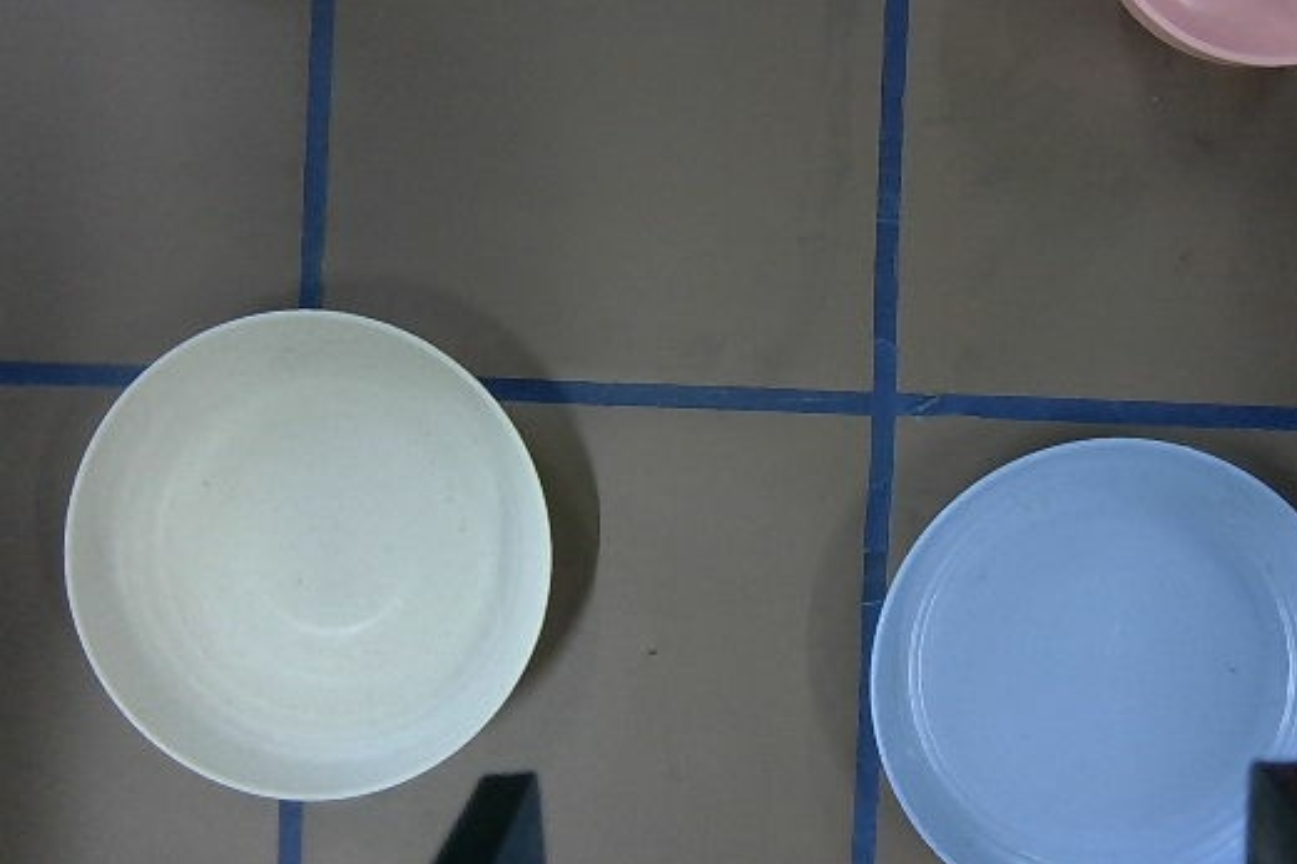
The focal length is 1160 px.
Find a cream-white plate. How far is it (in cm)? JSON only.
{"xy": [304, 554], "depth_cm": 49.4}
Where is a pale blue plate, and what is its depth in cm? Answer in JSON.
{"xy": [1121, 680], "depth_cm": 48.9}
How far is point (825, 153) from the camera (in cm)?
49.4
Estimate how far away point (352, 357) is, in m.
0.480
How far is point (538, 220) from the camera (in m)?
0.496
